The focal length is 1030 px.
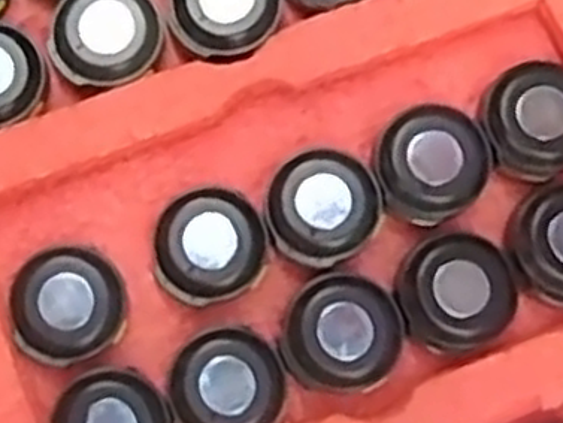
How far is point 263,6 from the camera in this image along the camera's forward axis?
27.3cm

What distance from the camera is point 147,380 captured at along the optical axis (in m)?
0.261

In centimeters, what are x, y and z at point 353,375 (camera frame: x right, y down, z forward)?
(1.7, 4.1, 25.7)

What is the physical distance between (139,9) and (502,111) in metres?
0.099

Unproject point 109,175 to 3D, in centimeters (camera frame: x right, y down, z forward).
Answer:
(-4.6, -1.0, 27.1)

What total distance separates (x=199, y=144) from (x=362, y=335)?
6.7 centimetres

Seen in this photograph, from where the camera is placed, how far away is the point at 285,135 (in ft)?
0.911

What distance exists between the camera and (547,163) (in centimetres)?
27.2

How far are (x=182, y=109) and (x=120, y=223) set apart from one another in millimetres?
35

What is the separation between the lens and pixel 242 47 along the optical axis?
0.894 feet

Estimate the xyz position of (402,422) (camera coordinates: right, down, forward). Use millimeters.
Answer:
(29, 51, 254)

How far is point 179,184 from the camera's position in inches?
10.75

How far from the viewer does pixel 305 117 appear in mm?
279

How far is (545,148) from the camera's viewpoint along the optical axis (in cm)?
27.2

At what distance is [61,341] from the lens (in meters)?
0.251
